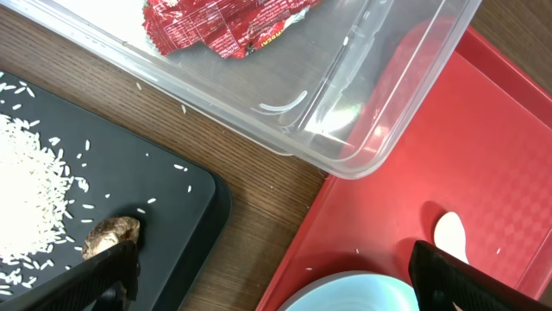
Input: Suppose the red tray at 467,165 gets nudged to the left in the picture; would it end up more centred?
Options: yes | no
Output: yes
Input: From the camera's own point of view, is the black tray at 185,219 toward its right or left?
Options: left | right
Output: left
